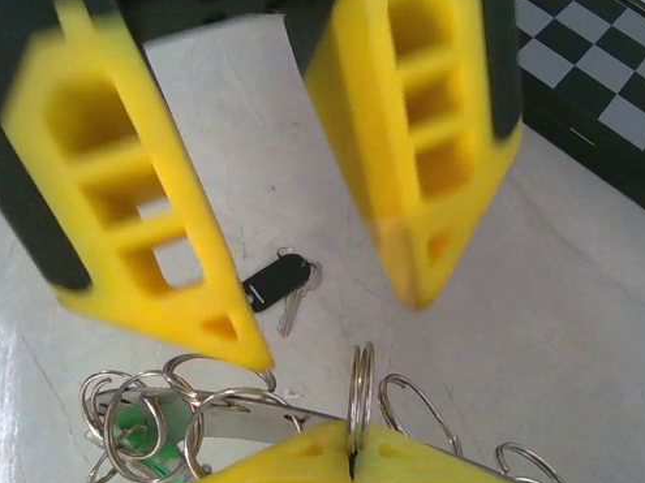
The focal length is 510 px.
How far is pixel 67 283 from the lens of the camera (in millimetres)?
78

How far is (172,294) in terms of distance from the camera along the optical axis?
0.08 meters

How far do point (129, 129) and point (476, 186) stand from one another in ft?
0.20

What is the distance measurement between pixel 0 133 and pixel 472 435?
0.28 metres

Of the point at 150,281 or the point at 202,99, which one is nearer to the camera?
the point at 150,281

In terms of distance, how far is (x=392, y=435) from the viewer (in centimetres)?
8.3

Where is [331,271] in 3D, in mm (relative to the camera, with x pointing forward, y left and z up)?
(320, -6, -19)

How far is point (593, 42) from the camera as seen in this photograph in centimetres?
42.1

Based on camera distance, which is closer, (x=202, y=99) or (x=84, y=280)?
(x=84, y=280)

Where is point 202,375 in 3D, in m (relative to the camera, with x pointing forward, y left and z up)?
(0.276, 0.064, -0.072)

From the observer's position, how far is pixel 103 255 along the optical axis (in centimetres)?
7.7

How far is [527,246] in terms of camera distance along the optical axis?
0.35 m

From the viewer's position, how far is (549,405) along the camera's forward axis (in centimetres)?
29.7

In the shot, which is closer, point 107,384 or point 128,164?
point 128,164

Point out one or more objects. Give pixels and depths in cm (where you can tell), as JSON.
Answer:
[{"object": "green key", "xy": [137, 436]}, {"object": "keyring", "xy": [245, 412]}, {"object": "black key", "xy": [274, 284], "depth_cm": 30.5}]

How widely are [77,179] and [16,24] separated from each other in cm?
2.0

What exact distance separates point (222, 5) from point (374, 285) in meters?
0.22

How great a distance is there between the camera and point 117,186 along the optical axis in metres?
0.08
